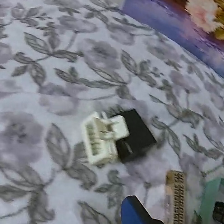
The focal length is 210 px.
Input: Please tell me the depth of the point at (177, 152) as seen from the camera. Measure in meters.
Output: About 0.287 m.
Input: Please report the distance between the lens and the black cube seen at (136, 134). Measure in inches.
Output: The depth is 9.5 in.
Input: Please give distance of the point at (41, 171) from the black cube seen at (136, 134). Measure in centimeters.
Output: I'd say 11.3 cm.
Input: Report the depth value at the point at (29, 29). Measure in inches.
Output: 12.3 in or so.
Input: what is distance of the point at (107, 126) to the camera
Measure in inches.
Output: About 8.5 in.
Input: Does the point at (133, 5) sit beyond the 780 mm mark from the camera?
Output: No
